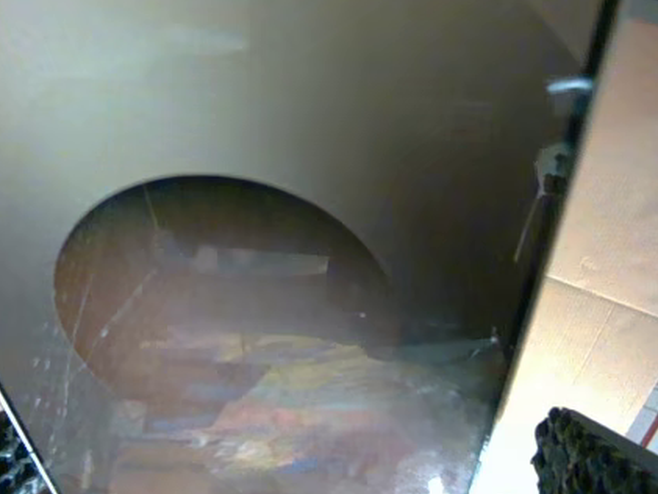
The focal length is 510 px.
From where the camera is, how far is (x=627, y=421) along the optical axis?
91.4cm

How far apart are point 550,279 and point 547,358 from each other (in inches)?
5.66

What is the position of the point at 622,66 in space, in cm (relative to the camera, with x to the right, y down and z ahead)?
(44.6, -27.5, 80.3)

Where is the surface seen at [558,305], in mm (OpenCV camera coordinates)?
(391, 100, 890)

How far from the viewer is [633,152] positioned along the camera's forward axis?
82.7 centimetres

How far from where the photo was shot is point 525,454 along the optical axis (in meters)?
0.94

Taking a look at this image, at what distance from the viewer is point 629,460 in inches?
3.04

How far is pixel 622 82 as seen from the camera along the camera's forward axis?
0.81 metres

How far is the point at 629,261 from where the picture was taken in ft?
2.83

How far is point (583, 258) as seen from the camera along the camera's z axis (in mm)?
870

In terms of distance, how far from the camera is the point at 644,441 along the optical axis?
3.02m

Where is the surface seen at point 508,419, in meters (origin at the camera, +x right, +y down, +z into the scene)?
(0.324, 0.313, 0.935)

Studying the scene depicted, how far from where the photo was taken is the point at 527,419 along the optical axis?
931mm

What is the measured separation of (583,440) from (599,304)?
89.7 cm
